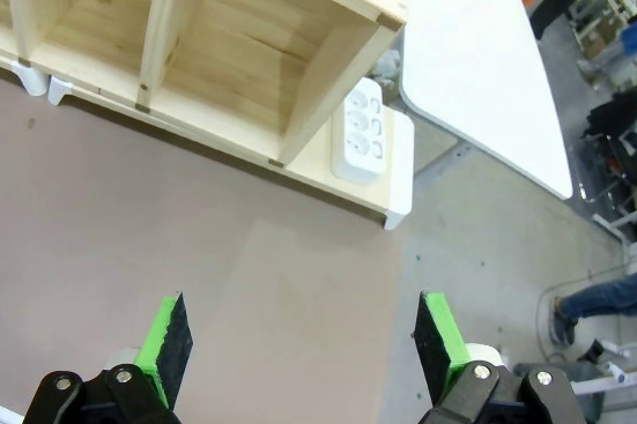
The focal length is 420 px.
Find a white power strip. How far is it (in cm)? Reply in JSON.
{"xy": [358, 142], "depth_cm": 58.5}
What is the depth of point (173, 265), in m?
0.51
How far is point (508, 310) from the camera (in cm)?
191.7
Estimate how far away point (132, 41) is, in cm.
53.3
